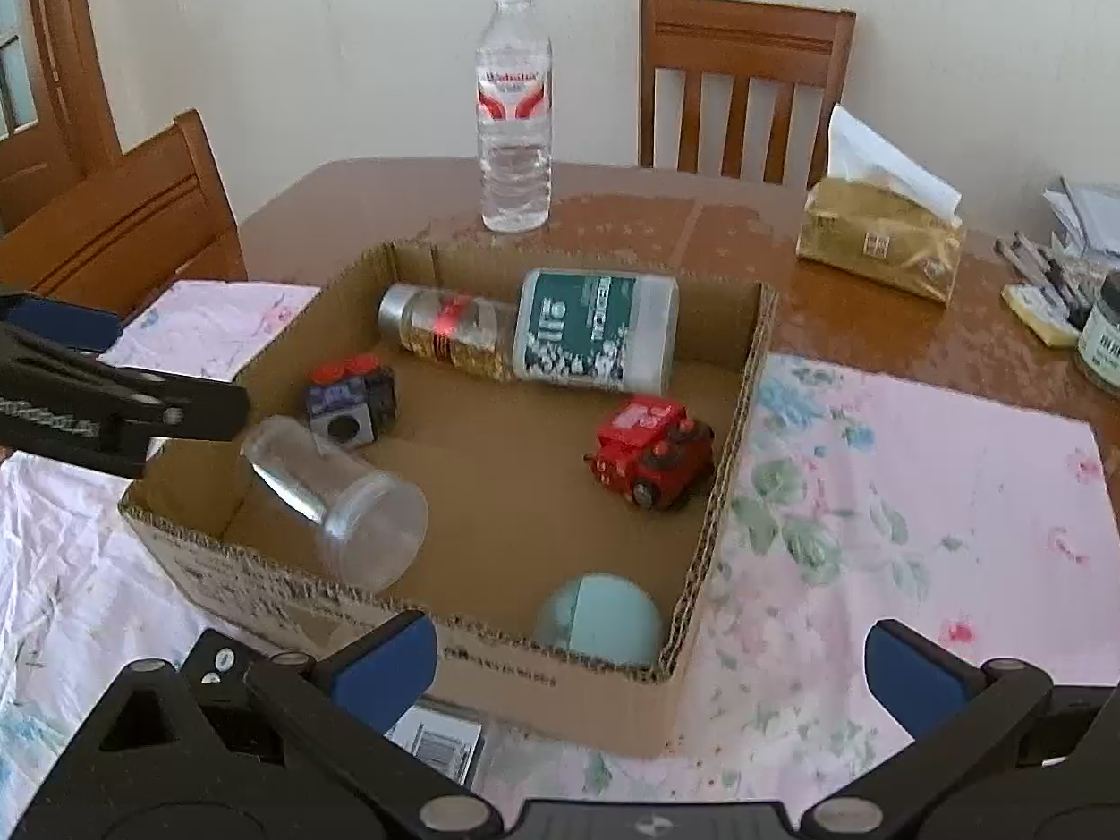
### Where should a robot be, right or left of the pink floral cloth @ (961, 517), to push it away from the side edge of the picture it's nearest? Format: JSON
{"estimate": "right"}

### Imagine arms parked at each side of the frame. Which arm, left or right, would need to stretch more to reach the pink floral cloth @ (961, 517)? Format: JSON
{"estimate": "left"}

